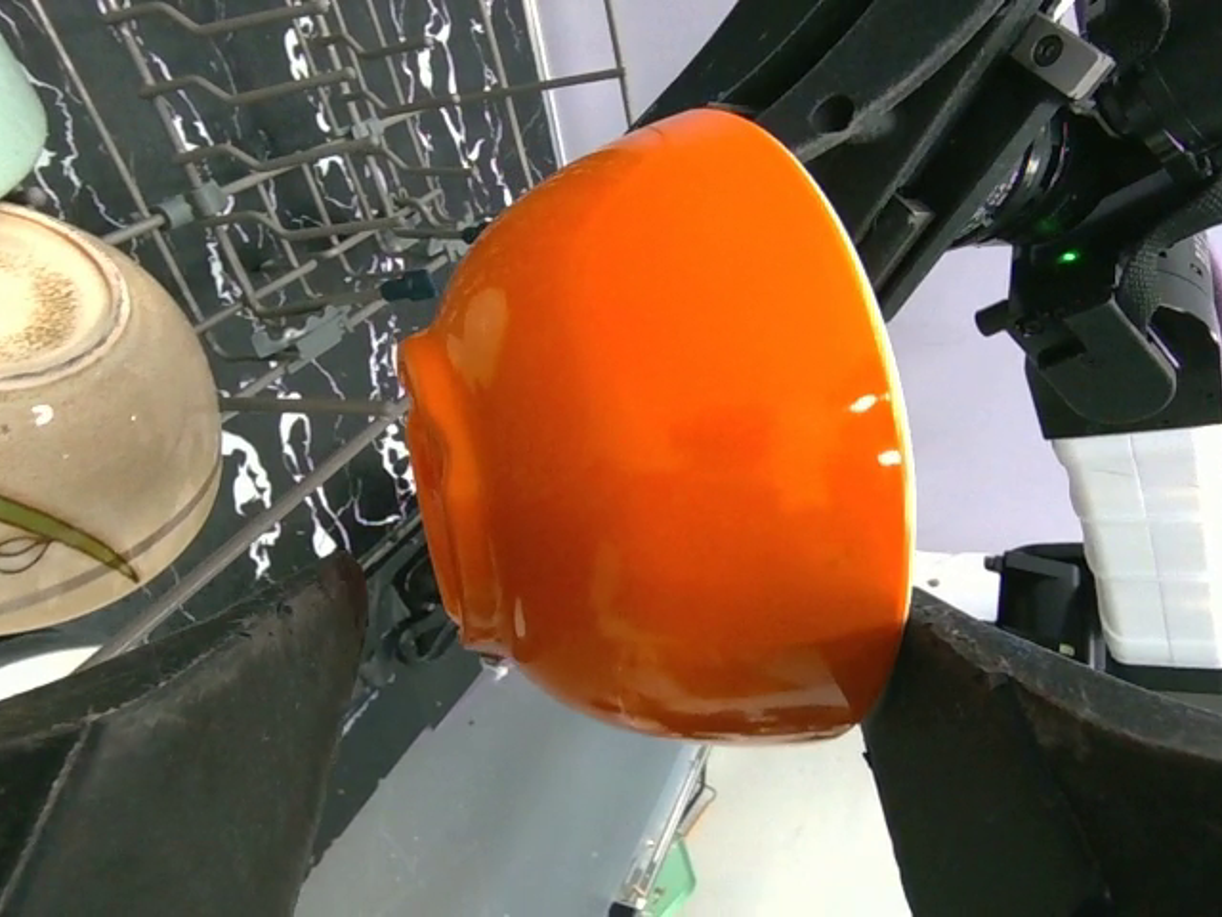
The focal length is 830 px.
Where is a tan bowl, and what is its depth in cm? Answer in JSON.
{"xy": [21, 421], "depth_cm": 17.9}
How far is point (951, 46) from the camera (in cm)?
16.5
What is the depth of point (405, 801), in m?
0.530
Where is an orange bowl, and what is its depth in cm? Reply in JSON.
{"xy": [657, 428], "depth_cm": 10.8}
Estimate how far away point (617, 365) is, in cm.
11.0
